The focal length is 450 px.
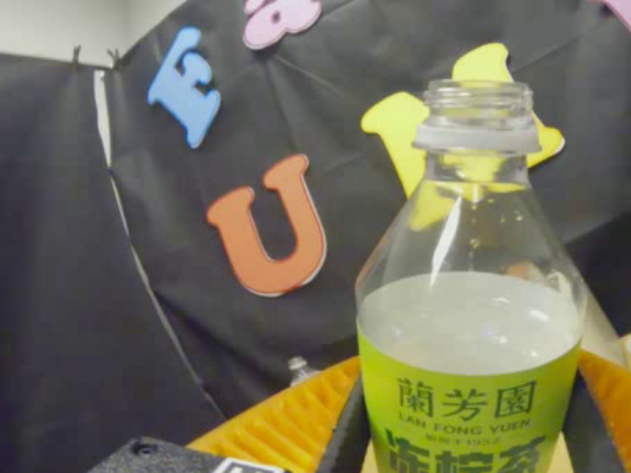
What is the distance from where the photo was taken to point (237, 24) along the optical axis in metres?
1.109

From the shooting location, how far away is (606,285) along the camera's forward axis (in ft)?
2.144

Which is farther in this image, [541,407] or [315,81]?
[315,81]

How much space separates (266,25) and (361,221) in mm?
633

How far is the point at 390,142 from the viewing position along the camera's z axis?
2.874ft

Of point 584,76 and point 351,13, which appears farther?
point 351,13

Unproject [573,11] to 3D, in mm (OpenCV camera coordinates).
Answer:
(460, -489, 635)

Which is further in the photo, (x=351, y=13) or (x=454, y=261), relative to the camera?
(x=351, y=13)

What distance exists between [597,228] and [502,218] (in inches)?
27.67

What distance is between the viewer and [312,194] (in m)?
0.978

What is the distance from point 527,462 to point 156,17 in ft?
5.684

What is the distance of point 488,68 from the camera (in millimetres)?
752

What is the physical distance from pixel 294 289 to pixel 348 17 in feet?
2.351

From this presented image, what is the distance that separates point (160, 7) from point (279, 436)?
5.600 feet

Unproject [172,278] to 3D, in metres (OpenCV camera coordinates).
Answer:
(-0.400, 0.138, 1.180)

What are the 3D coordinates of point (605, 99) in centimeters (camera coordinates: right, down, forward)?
(49.4, -27.2, 62.1)

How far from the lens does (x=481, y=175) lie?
9.9cm

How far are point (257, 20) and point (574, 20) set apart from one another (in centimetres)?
79.8

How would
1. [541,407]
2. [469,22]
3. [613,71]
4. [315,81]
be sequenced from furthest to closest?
1. [315,81]
2. [469,22]
3. [613,71]
4. [541,407]

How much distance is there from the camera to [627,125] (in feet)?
1.979

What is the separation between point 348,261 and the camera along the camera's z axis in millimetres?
934

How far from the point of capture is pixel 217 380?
114.4 centimetres

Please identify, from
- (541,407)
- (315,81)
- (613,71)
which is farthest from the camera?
(315,81)
